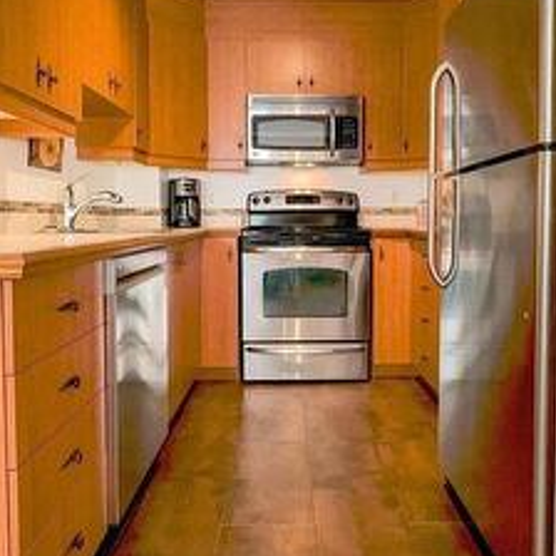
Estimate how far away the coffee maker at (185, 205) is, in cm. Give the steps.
Opposite edges: (183, 176), (183, 228)
Physical size: about 32.1 cm
Size in pixels = 228 - 176 = 52 px
Focal length: about 580 px
Depth = focal length * physical size / size in pixels = 580 * 32.1 / 52 = 358.0 cm
